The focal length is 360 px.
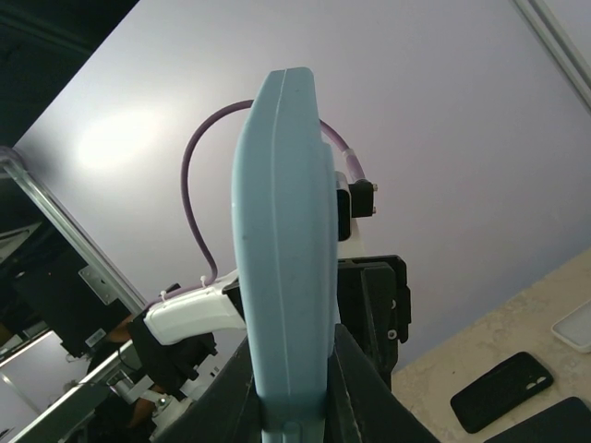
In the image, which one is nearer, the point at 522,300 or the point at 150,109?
the point at 522,300

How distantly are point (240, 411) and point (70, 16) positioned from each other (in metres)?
4.11

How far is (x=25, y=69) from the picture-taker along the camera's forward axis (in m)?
3.17

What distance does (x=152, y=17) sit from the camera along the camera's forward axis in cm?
72.4

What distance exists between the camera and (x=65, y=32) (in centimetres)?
316.3

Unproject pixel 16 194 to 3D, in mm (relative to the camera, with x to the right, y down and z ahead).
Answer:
(-3122, -283, 3992)

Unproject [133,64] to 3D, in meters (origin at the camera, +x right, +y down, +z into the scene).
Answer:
(-0.339, -0.325, 0.749)

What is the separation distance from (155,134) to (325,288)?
0.80 m

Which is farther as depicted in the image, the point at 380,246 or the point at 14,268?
the point at 14,268

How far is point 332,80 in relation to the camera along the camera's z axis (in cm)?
72.1

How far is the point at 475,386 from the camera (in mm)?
590

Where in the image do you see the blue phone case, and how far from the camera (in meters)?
(284, 231), 0.057 meters

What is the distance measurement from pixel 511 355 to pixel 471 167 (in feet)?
1.18

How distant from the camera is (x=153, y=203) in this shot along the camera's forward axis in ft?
2.68

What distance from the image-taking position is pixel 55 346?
11.395 feet

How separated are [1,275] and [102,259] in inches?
174.95

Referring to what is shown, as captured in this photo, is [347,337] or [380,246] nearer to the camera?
[347,337]

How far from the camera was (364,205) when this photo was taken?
0.23 metres
